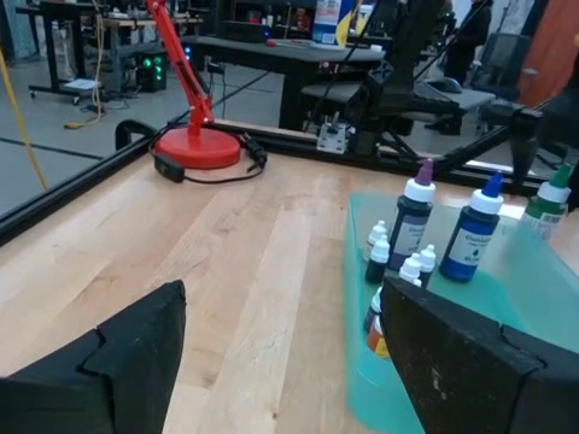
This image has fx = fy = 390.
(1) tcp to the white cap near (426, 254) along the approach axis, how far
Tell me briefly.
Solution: Around 0.236 m forward.
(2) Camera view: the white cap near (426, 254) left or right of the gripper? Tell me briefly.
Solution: Confirmed: right.
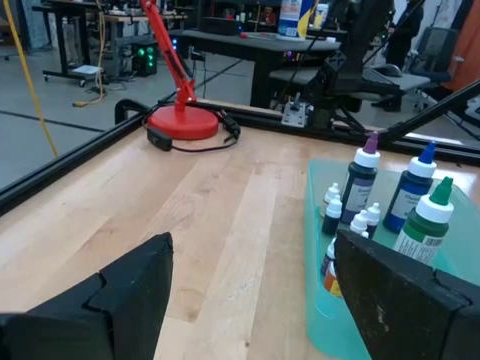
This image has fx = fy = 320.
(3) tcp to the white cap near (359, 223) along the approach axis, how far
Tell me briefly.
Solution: Around 0.220 m forward.
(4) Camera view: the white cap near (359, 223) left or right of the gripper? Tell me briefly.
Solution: Confirmed: right.
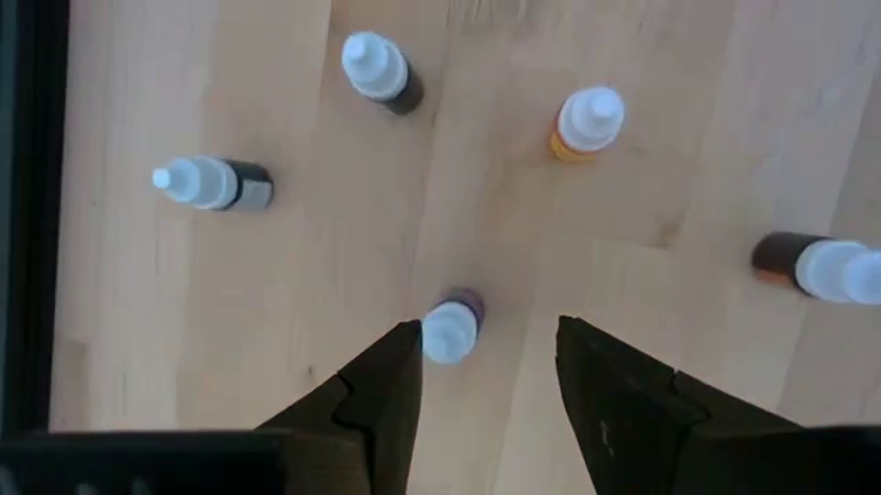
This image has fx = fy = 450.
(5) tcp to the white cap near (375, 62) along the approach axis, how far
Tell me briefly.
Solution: Around 0.042 m forward.
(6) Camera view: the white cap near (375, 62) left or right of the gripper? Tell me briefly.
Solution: Confirmed: left.
